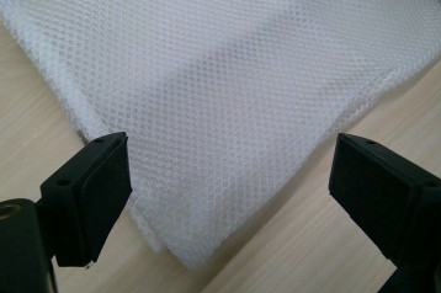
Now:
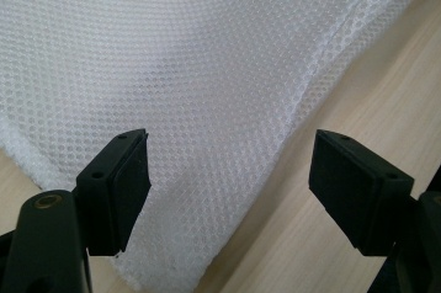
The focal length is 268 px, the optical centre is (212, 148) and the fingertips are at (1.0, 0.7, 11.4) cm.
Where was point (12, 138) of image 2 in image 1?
[74, 93]
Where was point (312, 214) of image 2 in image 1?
[328, 218]
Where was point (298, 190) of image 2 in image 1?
[317, 195]
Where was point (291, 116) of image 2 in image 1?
[324, 128]
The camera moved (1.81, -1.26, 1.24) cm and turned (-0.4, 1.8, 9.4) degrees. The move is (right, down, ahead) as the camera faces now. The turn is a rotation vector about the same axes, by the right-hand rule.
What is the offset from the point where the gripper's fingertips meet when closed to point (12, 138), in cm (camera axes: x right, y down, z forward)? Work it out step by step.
Match in image 1: (74, 93)
Lens distortion: small
With the camera's turn undone = (74, 93) rotated by (0.4, -1.8, -9.4) degrees = (56, 115)
Disparity in x = 56 - 12 = 44 px
Pixels from centre = 56 - 212 = -156 px
Depth = (focal length × move right - pixels from centre × move ahead) / disparity = (268 × 1.81 - (-156) × 1.24) / 44 = (485.08 - (-193.44)) / 44 = 678.52 / 44 = 15.4 cm
Right of the camera = (x - centre x) × depth / focal length = (12 - 212) × 15.4 / 268 = -11.5 cm
Down from the camera = (y - centre y) × depth / focal length = (138 - 148) × 15.4 / 268 = -0.6 cm
From the fingertips = (right, down, depth) - fingertips = (-11.5, -0.6, 15.4) - (1.0, 0.7, 11.4) = (-12.5, -1.3, 4.0) cm
Between the fingers? no
